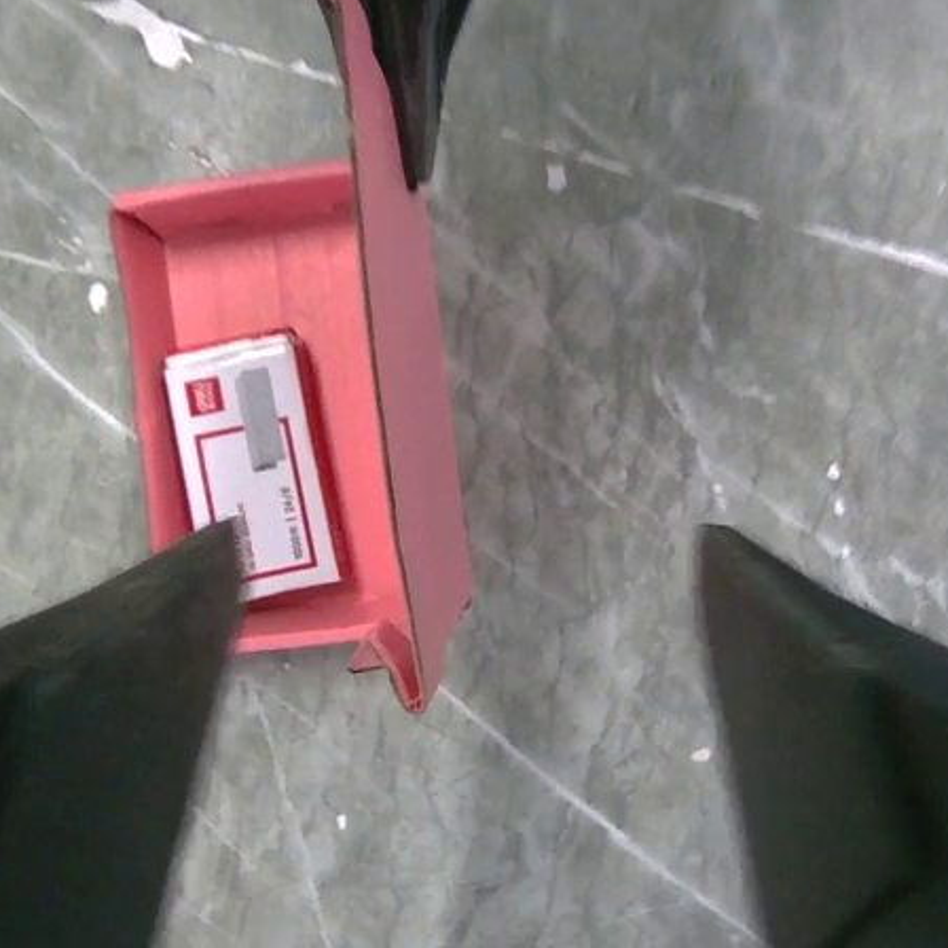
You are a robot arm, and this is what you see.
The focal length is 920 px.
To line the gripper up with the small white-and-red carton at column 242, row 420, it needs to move 6.8 centimeters to the left.
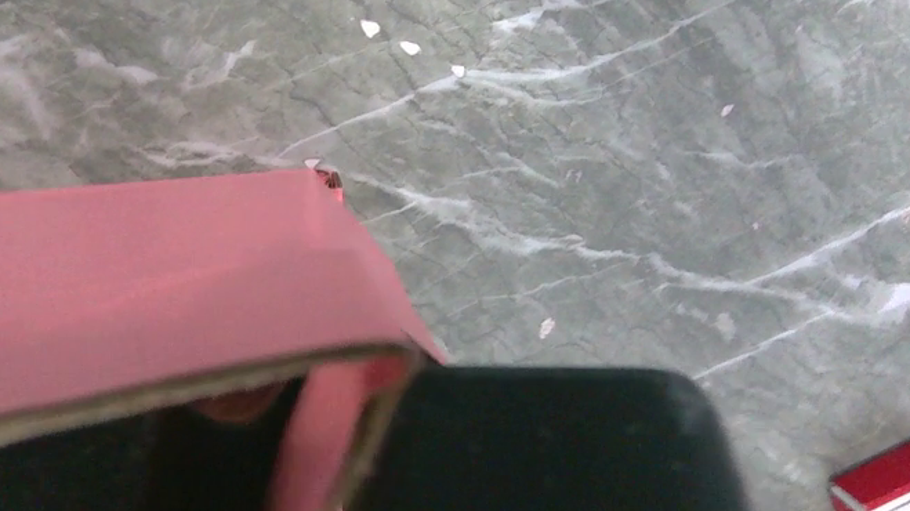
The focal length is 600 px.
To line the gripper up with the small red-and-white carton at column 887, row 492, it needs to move 16.2 centimeters to the right.
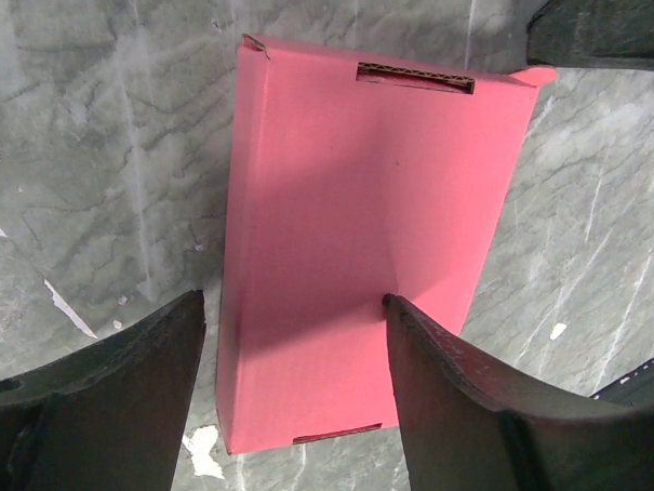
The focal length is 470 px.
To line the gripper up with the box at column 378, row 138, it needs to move 2.3 centimeters to the right.
